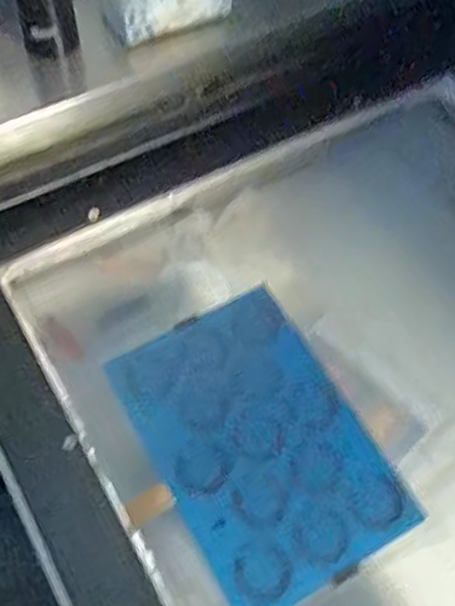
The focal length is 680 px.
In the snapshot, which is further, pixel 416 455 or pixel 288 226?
pixel 288 226

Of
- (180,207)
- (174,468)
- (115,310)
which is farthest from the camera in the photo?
(115,310)

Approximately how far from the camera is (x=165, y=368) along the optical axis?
73.1cm

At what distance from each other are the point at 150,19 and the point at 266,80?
0.642 ft

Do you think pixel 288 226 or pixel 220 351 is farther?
pixel 288 226

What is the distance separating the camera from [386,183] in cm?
99.9

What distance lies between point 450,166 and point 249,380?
48.5 cm

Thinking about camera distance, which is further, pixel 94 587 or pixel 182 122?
pixel 182 122

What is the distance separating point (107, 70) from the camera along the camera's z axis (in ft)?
2.712

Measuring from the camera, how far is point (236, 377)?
725 millimetres

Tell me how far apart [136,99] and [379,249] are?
1.388 feet

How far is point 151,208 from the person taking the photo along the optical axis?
83.6cm

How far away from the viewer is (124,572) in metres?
0.614

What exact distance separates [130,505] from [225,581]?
4.55 inches

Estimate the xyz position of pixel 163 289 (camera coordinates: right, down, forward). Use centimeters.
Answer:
(-9.4, -2.0, 100.3)

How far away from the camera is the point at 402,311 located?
101.2cm

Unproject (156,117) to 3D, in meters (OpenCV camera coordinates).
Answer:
(-0.090, -0.234, 0.859)

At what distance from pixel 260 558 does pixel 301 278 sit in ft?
1.594

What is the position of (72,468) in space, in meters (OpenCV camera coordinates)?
(-0.150, 0.160, 0.654)

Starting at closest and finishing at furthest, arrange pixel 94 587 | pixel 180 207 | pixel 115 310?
pixel 94 587 → pixel 180 207 → pixel 115 310

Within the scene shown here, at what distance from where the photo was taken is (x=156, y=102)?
840 millimetres

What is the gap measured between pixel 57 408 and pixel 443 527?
0.492m

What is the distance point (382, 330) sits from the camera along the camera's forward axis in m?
1.014
